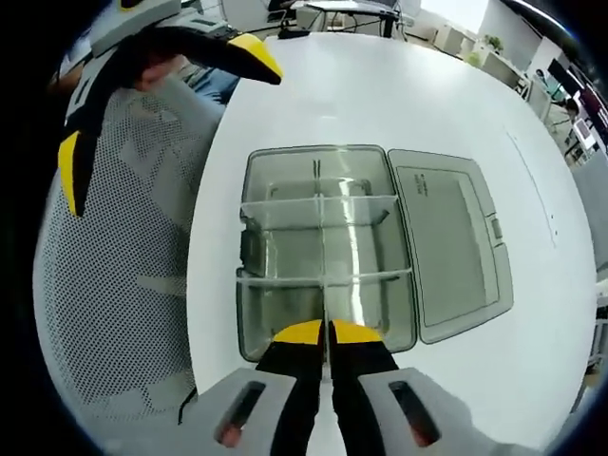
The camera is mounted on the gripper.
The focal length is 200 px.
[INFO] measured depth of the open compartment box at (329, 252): 17 cm
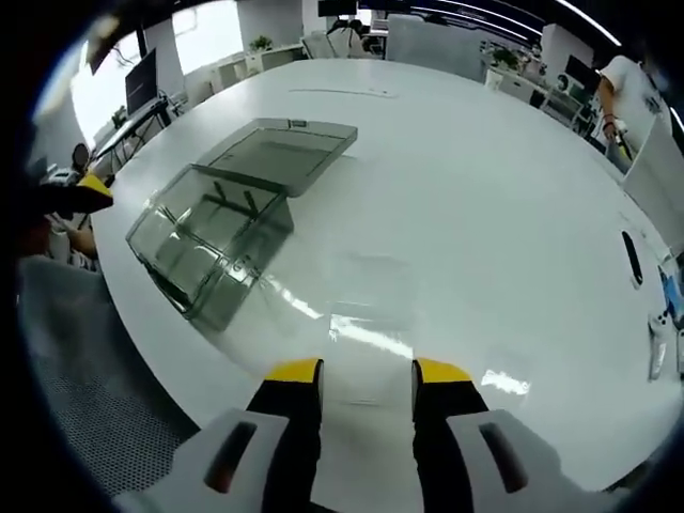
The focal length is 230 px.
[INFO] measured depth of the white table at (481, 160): 26 cm
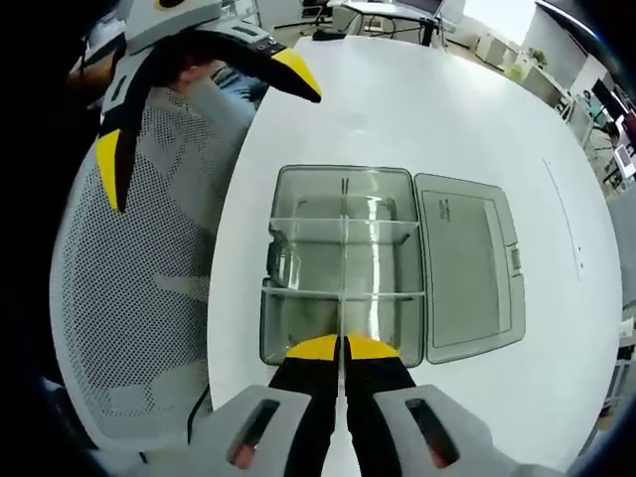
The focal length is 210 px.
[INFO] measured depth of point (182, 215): 19 cm
